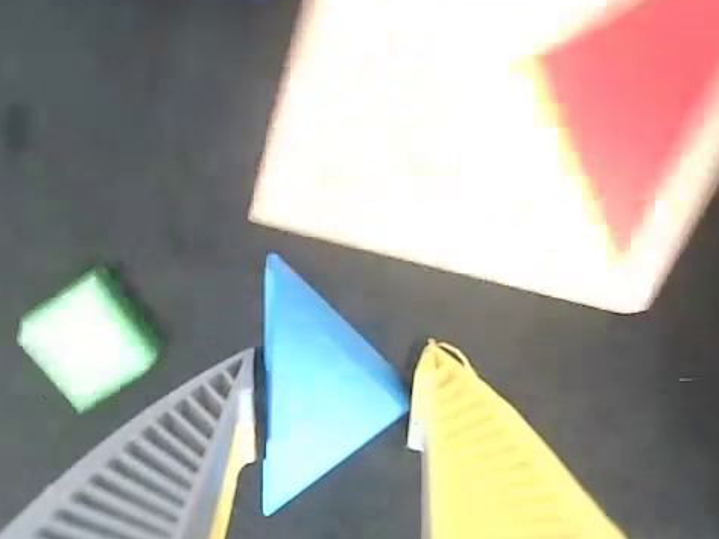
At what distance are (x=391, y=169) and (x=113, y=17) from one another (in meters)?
0.091

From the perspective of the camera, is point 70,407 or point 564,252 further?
point 70,407

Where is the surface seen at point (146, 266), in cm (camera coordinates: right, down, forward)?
(-7.0, -0.1, 22.4)

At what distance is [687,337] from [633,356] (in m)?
0.017

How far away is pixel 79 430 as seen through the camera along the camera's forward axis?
253 mm

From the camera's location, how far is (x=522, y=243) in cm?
21.1

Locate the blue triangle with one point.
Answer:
[315, 401]

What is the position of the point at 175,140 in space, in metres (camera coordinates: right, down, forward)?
(-0.056, -0.039, 0.206)

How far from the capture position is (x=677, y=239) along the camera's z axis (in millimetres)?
209

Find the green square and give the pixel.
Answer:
(90,339)

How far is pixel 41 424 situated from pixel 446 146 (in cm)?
18.0

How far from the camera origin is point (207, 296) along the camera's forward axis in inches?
8.96

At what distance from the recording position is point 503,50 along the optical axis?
7.54 inches

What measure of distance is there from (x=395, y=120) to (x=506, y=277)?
0.059 metres

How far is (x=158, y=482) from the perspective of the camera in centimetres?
9.2

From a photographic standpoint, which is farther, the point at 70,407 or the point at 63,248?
the point at 70,407

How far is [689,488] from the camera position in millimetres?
247

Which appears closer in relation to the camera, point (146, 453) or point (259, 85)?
point (146, 453)

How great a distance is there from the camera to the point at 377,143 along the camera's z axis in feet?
0.662
